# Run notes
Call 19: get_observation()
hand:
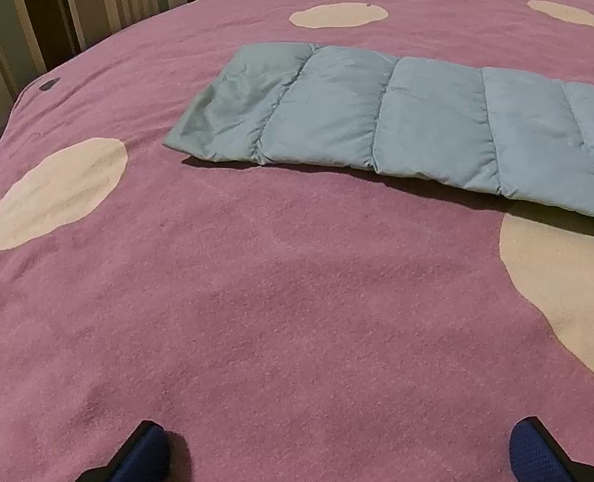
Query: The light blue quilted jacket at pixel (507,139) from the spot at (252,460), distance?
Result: 17.1 cm
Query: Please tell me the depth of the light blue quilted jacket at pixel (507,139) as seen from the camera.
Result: 17.2 cm
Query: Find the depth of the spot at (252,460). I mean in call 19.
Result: 9.9 cm
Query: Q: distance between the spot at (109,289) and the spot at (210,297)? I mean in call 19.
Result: 4.6 cm
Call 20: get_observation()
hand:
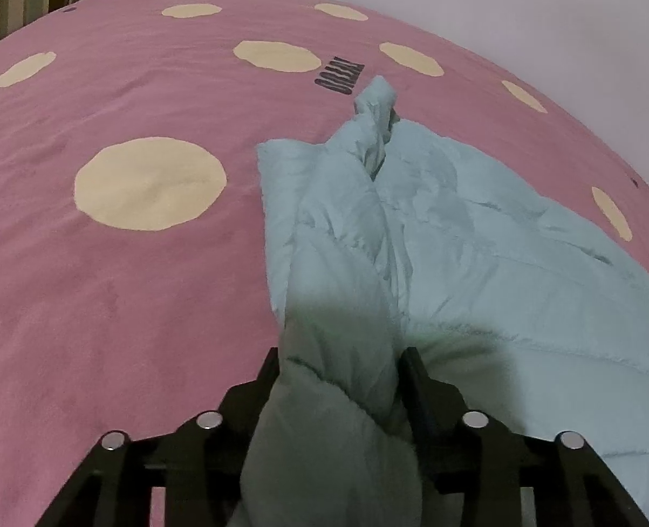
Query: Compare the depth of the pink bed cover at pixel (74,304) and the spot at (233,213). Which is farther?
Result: The spot at (233,213)
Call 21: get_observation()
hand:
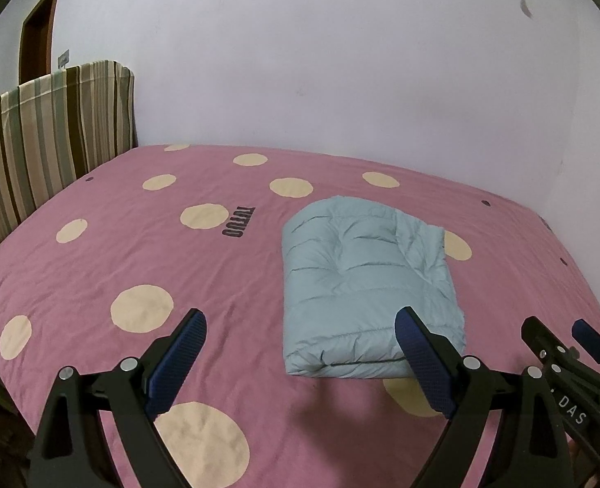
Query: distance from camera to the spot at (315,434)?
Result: 18.9 cm
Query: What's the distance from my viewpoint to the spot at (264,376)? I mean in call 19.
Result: 11.6 cm
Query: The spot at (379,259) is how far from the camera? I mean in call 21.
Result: 31.1 cm
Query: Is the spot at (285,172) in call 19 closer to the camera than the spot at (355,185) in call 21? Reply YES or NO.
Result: YES
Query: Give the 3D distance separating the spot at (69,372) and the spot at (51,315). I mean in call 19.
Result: 3.4 cm
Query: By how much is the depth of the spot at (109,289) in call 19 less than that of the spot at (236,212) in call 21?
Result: 35.7 cm
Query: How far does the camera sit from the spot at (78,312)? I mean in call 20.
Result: 12.6 cm
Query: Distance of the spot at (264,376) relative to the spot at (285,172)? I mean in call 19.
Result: 9.8 cm
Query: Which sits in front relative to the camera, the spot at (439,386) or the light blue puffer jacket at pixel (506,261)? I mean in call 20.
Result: The spot at (439,386)
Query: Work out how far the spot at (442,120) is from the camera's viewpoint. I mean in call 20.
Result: 33.9 cm
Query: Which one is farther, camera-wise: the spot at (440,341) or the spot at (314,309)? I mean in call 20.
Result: The spot at (440,341)
